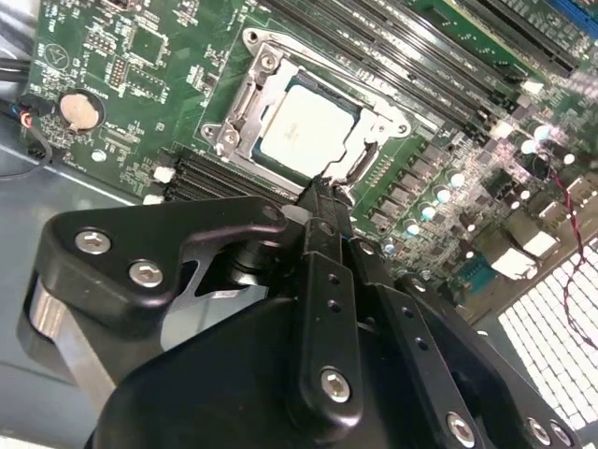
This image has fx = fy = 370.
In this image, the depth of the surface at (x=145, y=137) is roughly 0.213 meters.
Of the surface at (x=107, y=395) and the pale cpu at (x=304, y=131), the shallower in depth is the surface at (x=107, y=395).
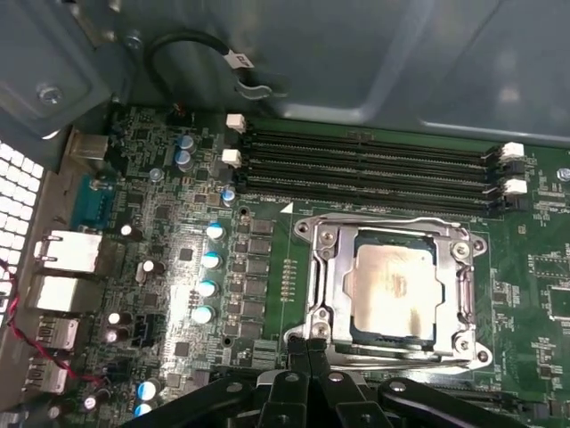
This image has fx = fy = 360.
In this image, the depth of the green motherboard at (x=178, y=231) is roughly 0.185 meters.
